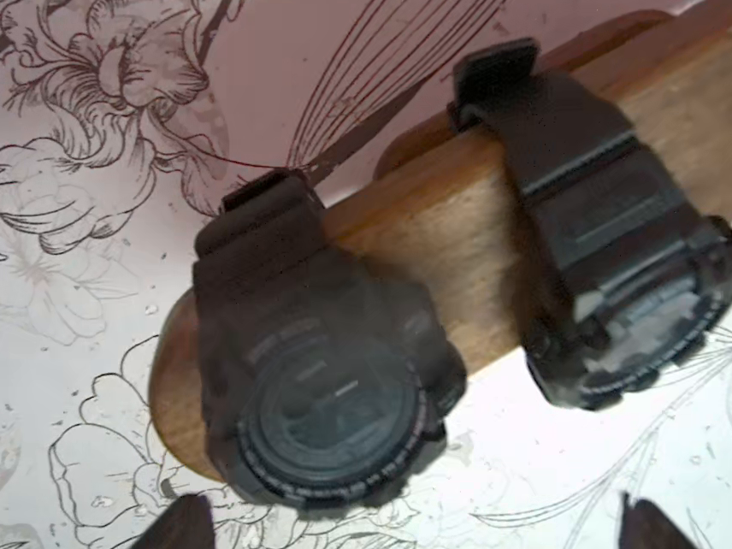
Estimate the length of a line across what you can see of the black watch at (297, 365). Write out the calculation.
True size ≈ 5.8 cm
Edges: (192, 268), (412, 471)
Size in pixels = √((412 - 192)² + (471 - 268)²) = 299 px
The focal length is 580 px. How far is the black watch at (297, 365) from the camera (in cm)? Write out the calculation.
Depth = focal length × true size / size in pixels = 580 × 5.8 / 299 = 11.3 cm
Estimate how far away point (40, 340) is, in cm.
20.2
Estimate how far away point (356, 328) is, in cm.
10.7
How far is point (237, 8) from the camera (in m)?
0.196
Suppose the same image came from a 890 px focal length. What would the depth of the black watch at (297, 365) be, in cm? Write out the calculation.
Depth = focal length × true size / size in pixels = 890 × 5.8 / 299 = 17.3 cm
